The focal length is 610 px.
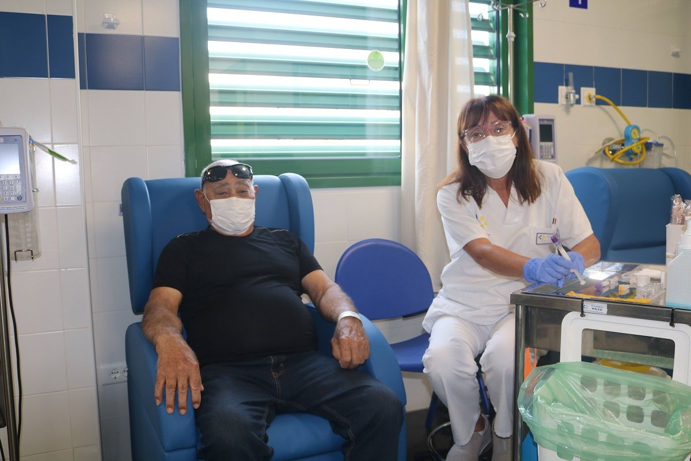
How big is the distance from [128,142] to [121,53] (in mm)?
344

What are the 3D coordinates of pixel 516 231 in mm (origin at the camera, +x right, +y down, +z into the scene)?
(630, 5, 2248)

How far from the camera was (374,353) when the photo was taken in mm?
1894

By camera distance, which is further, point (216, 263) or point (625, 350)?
point (216, 263)

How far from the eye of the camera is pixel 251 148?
2.74 metres

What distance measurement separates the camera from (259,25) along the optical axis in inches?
107

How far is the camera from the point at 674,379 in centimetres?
140

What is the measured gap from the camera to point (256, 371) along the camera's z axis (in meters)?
1.90

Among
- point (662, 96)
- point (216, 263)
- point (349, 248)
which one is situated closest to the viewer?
point (216, 263)

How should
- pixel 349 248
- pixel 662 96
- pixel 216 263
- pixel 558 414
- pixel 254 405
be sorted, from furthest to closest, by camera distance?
pixel 662 96
pixel 349 248
pixel 216 263
pixel 254 405
pixel 558 414

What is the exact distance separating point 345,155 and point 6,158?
60.1 inches

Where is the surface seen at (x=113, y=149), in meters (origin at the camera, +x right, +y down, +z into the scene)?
(-0.91, -0.32, 2.40)

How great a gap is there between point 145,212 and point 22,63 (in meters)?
0.63

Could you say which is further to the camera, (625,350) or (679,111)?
(679,111)

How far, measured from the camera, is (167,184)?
87.0 inches

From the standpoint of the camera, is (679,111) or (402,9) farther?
(679,111)

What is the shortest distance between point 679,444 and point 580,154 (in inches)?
99.8

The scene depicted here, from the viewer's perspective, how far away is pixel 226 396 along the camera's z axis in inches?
67.5

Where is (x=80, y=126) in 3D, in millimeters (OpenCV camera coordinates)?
(-919, -361, 2123)

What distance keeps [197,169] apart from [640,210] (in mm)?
2112

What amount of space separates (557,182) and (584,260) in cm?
34

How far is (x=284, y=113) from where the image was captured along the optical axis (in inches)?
110

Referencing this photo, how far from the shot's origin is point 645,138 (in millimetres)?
3633
